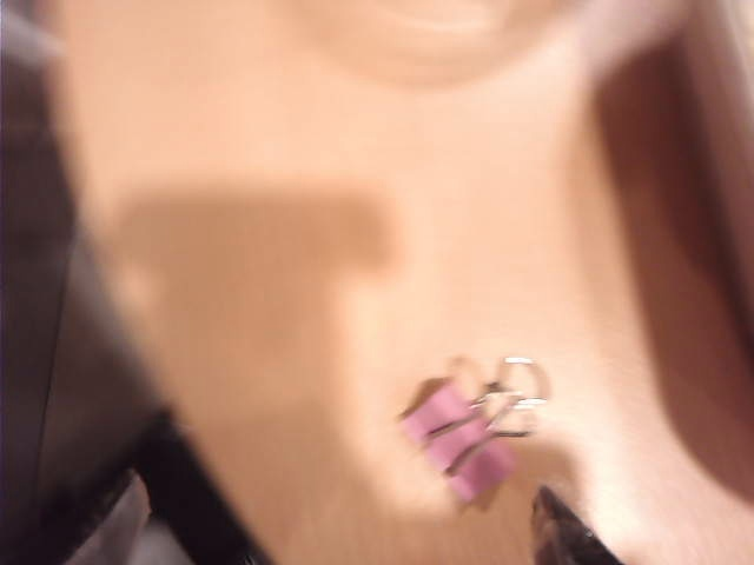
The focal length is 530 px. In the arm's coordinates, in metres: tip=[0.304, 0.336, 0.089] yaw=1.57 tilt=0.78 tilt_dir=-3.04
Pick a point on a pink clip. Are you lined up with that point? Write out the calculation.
Pink clip: pixel (477, 459)
Spot straight below the gripper: (369, 461)
Gap right in the picture: about 0.029 m
Gap up in the picture: about 0.002 m
Picture right, in the arm's axes = (cos(yaw), sin(yaw)) = (cos(1.57), sin(1.57)) = (0.001, 1.000)
Picture up, in the arm's axes = (-sin(yaw), cos(yaw)) = (-1.000, 0.001)
Move = gap right * picture right + gap up * picture up = 0.029 * (0.001, 1.000) + 0.002 * (-1.000, 0.001) = (-0.002, 0.029) m
New position = tip + move = (0.304, 0.336) + (-0.002, 0.029) = (0.302, 0.365) m
Length of the move = sqrt((-0.002)^2 + 0.029^2) = 0.029 m
Lined up (within 0.02 m)? 0.029 >= 0.02, so no
